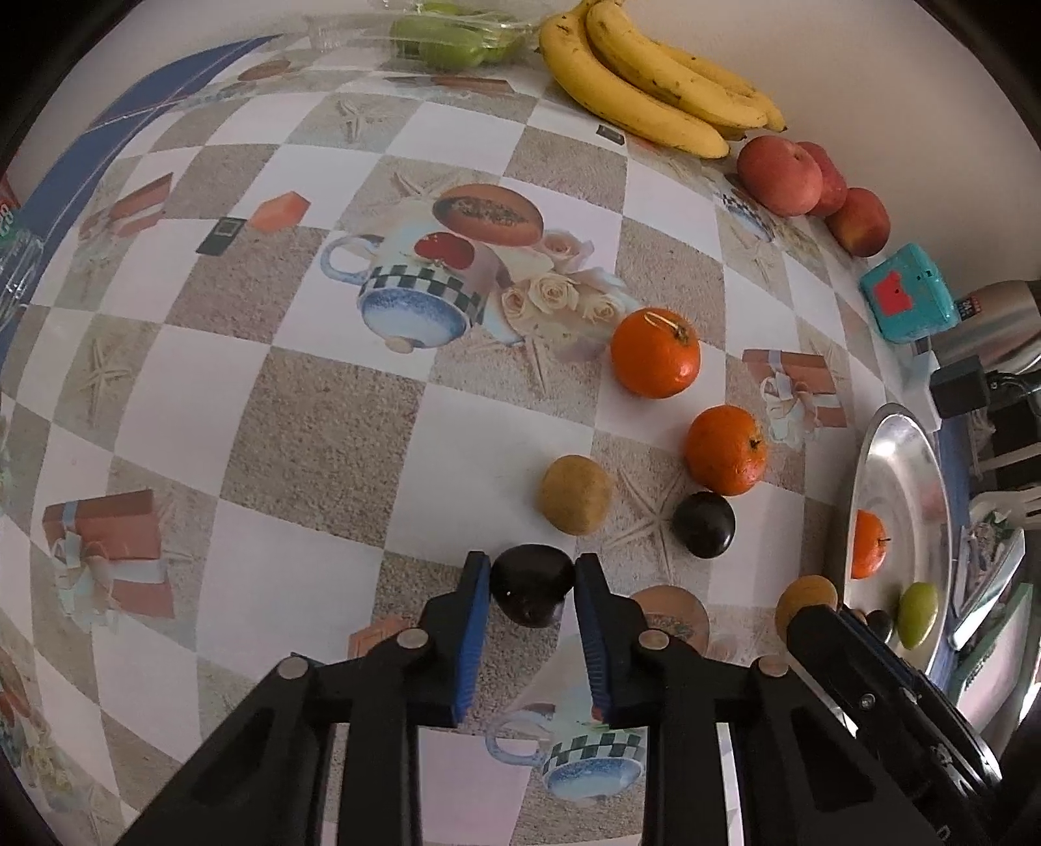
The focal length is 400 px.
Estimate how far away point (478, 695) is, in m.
0.121
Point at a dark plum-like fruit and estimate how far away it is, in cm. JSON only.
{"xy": [532, 596], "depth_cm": 11.5}
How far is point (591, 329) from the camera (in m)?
0.163
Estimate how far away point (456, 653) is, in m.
0.076
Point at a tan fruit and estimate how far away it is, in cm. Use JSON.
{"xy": [574, 494], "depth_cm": 12.4}
